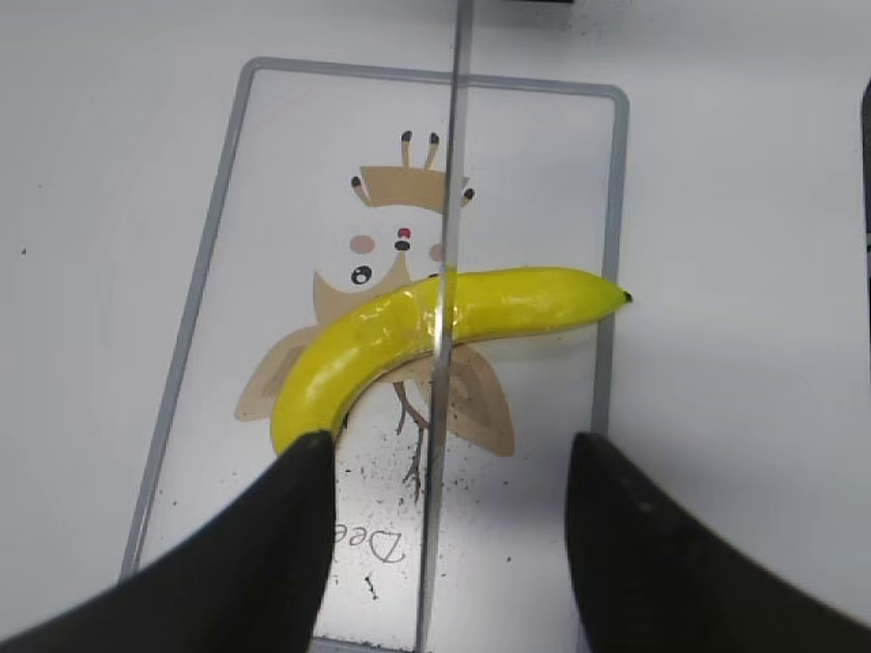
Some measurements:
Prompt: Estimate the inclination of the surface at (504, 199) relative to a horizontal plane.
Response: Around 2°

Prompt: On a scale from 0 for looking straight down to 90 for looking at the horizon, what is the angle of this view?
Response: Around 13°

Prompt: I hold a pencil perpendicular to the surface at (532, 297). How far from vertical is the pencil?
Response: Around 8°

